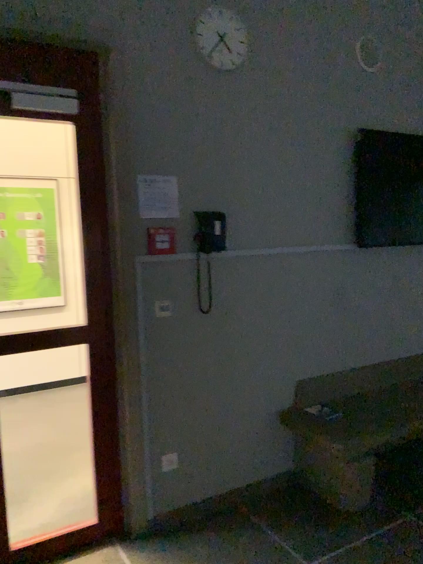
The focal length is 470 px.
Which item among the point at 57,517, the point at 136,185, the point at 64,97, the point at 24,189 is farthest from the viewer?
the point at 24,189

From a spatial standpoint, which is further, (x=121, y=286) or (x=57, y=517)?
(x=57, y=517)

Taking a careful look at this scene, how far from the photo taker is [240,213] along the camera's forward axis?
2.60 m

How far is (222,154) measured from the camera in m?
2.52

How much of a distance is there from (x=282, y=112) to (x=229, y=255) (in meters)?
0.89

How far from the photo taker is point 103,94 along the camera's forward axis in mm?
2223

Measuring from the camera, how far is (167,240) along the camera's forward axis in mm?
2389

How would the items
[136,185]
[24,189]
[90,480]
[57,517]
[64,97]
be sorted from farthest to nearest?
1. [24,189]
2. [90,480]
3. [57,517]
4. [136,185]
5. [64,97]

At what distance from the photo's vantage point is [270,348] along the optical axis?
9.05ft

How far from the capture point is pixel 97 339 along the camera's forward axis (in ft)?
7.48

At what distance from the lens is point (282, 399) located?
2.82 metres

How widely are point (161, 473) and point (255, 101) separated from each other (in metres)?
2.07

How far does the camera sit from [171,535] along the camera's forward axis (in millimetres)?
2328

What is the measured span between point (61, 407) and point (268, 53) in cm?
327

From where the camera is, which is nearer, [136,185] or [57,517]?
[136,185]

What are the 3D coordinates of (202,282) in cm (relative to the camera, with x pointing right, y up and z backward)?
(-4, -3, -250)

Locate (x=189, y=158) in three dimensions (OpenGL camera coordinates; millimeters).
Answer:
(-109, 608, -2426)

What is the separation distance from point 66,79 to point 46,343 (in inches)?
48.0

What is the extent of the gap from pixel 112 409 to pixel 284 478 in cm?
117

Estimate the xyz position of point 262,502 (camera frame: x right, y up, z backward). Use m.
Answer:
(0.29, -1.26, -2.60)

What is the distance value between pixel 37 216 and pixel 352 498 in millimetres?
3664

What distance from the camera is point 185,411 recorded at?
98.4 inches

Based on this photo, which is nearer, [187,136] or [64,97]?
[64,97]
